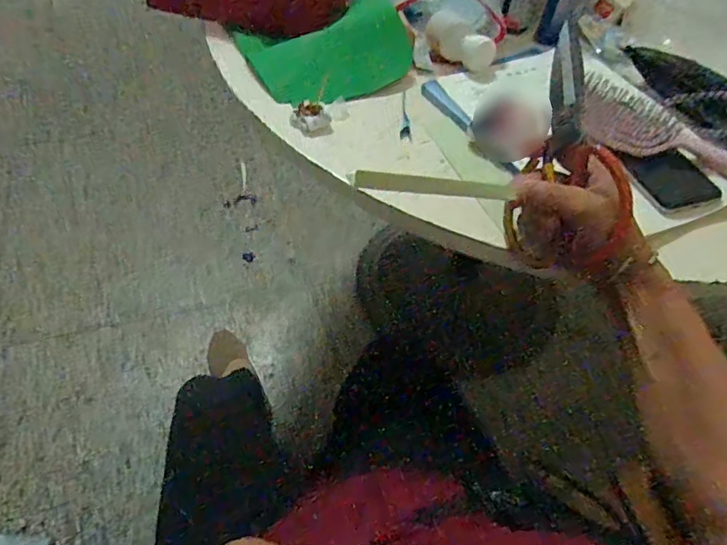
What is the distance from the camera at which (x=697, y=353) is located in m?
0.383

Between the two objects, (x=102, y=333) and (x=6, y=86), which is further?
(x=6, y=86)

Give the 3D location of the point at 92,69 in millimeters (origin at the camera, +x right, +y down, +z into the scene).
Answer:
(-731, -549, 1336)

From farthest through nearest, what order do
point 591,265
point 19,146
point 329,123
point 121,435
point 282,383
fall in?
point 19,146, point 282,383, point 121,435, point 329,123, point 591,265

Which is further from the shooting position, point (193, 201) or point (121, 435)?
point (193, 201)

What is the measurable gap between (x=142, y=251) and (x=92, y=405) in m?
0.444

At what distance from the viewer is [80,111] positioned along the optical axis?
1.358 m

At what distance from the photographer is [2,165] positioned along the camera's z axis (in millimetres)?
1270

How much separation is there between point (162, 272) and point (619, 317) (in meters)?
1.156

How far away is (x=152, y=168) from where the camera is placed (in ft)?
4.693

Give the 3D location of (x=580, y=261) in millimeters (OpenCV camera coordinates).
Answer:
(181, -9, 427)

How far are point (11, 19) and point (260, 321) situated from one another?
1033 millimetres

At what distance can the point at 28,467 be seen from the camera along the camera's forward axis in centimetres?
94.8

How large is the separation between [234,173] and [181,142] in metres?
0.173

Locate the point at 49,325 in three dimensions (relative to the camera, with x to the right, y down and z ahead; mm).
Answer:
(-734, 124, 1143)

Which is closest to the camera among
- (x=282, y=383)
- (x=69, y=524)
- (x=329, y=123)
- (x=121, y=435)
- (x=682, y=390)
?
(x=682, y=390)

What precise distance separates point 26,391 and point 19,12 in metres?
0.997

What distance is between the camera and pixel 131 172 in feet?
4.643

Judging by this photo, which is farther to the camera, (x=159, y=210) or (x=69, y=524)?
(x=159, y=210)

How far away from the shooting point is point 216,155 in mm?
1449

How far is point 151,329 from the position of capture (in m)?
1.190

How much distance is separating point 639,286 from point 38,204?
1428 millimetres

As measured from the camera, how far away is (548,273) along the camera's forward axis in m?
0.449
